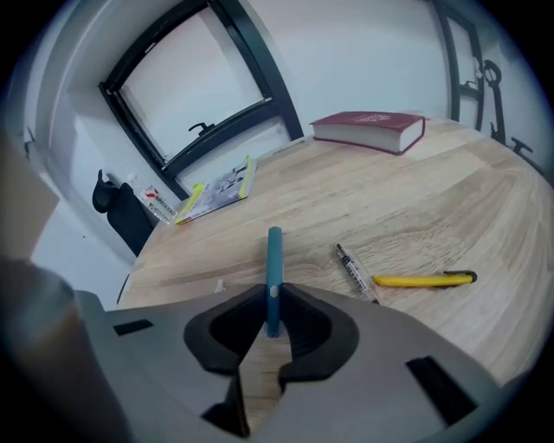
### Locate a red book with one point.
<368, 131>

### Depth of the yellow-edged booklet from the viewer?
13.9 inches

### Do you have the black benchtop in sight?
no

